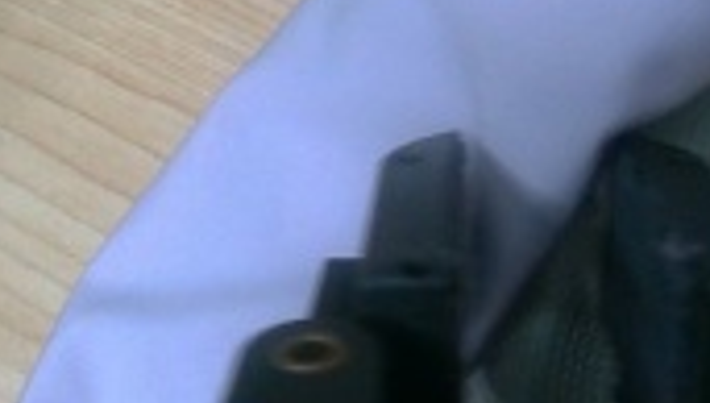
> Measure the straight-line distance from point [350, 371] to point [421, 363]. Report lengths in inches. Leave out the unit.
0.3
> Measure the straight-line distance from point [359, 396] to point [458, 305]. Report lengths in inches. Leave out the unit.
0.5
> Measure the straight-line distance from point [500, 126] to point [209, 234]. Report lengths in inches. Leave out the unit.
1.5
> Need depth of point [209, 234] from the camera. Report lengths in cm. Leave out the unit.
11.0
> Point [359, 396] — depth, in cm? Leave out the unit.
6.7
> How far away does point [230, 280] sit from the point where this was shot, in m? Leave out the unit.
0.107
